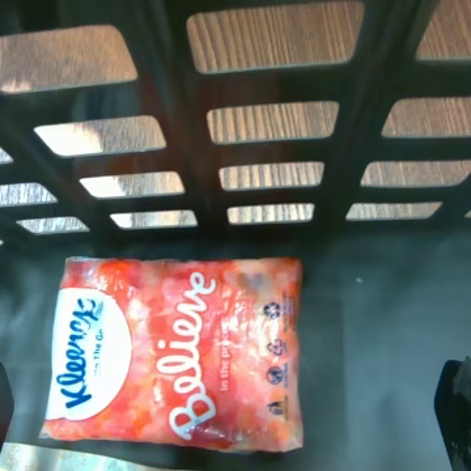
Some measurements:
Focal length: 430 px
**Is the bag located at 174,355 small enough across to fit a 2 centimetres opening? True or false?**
False.

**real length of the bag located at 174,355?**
6.8 centimetres.

